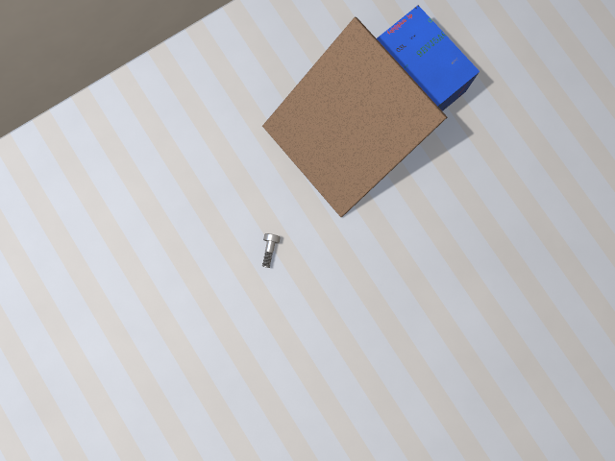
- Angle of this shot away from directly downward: 8 deg
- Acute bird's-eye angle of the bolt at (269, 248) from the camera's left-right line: 79 deg
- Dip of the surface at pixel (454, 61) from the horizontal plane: 0 deg
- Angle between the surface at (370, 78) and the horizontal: 36 deg
